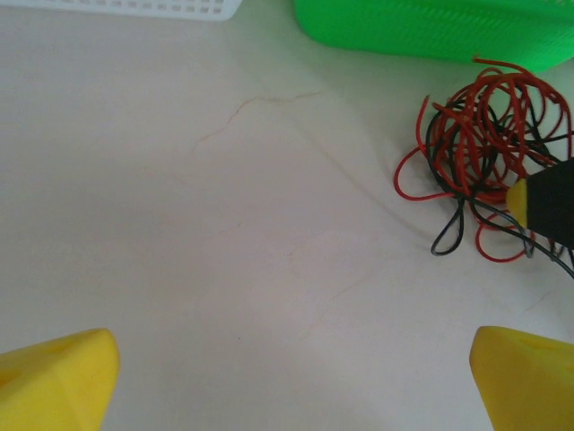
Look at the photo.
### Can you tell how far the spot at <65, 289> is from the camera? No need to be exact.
209 mm

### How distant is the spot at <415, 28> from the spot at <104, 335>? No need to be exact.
312 mm

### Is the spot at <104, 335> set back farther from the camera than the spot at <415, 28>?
No

